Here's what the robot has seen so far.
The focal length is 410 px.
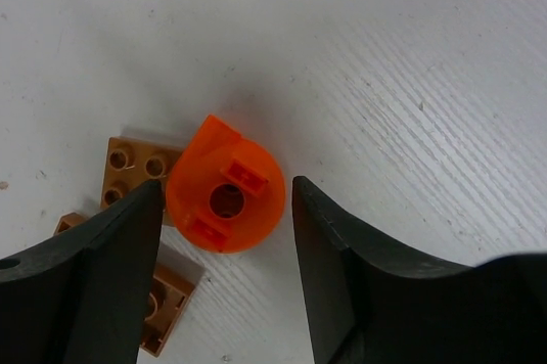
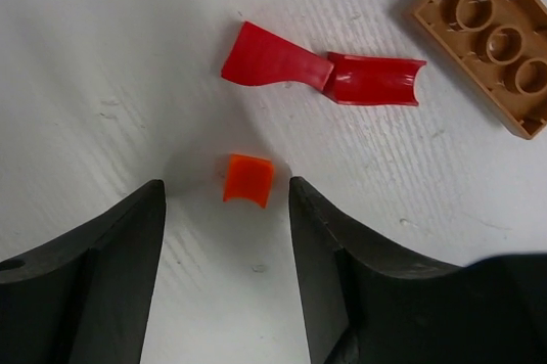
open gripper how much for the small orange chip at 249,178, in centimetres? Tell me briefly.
About 1.7 centimetres.
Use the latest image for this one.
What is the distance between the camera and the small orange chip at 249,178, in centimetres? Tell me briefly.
About 14.8 centimetres from the camera.
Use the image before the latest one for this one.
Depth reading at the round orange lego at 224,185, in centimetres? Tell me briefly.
Its depth is about 15.3 centimetres.
